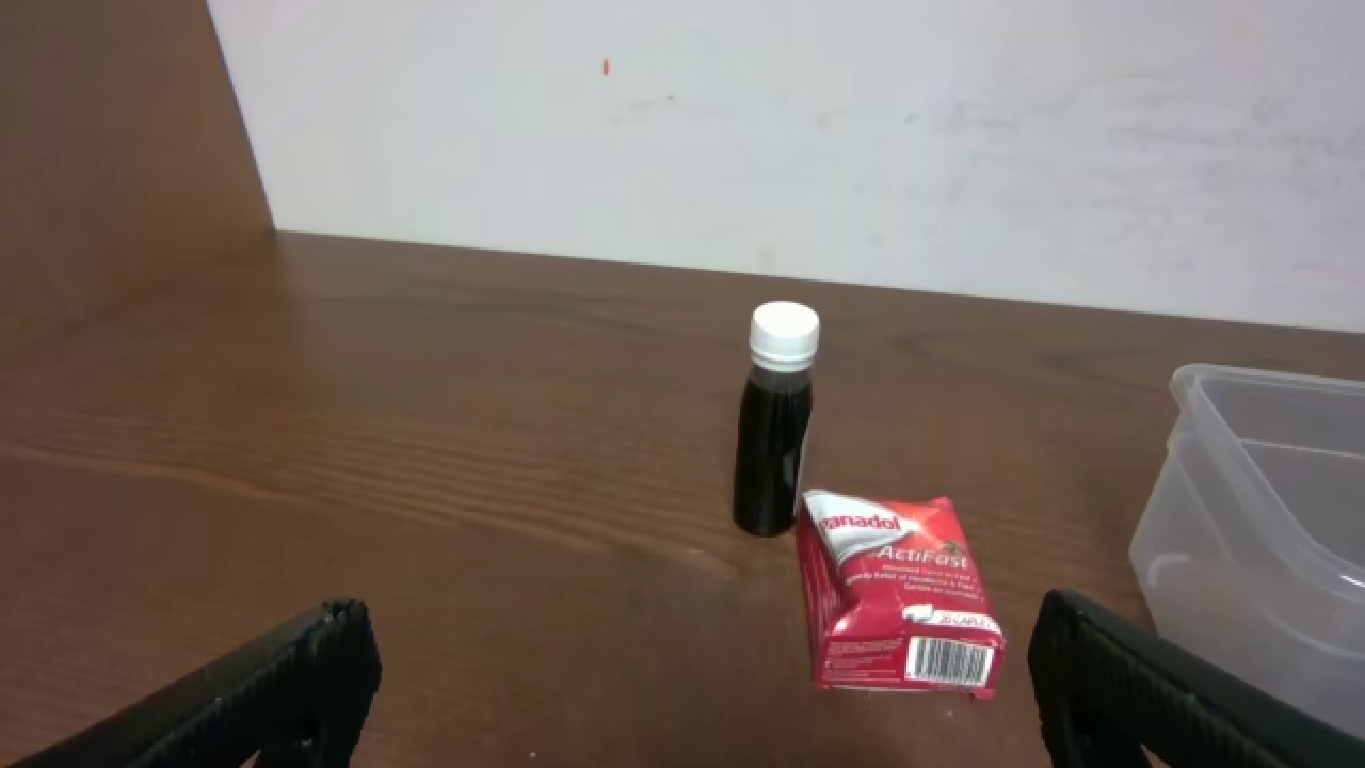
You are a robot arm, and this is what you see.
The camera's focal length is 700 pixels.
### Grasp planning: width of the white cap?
2.8 cm

